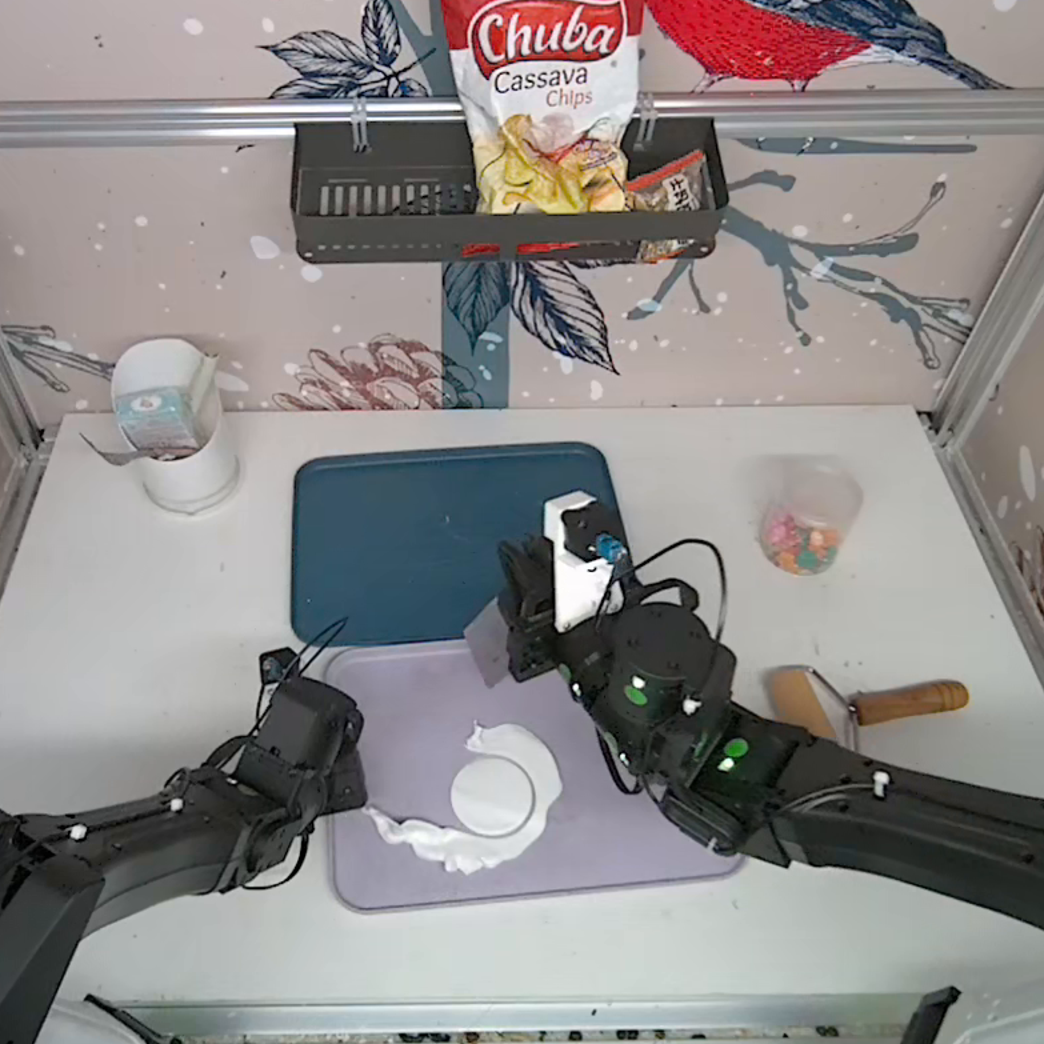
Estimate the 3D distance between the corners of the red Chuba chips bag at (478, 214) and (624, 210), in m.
0.134
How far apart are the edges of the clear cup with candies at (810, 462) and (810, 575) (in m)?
0.129
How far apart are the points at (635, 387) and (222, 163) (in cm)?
57.1
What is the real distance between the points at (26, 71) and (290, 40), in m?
0.250
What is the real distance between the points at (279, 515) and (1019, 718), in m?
0.811
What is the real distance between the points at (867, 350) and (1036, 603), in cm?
35.7
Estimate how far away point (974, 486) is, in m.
1.219
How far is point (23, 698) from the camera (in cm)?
99.6
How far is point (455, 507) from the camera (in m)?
1.140
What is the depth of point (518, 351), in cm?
120.6
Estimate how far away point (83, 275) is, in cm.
110.8
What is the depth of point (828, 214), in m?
1.082
